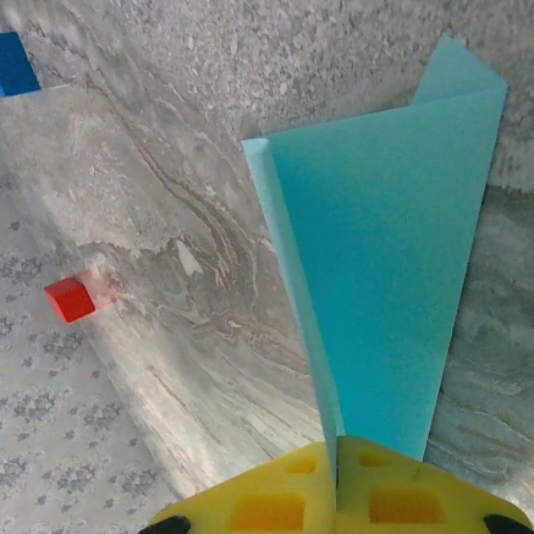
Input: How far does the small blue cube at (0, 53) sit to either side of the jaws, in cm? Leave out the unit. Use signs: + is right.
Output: -18.5
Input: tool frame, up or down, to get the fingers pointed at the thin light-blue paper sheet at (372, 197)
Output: up
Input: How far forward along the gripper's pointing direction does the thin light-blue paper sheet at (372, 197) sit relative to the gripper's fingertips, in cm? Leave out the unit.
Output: 2.7
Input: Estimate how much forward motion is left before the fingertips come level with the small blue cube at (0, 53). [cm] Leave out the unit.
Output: 22.4
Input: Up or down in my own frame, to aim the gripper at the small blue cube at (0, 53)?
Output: up
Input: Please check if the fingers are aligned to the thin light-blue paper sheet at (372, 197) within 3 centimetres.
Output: No.
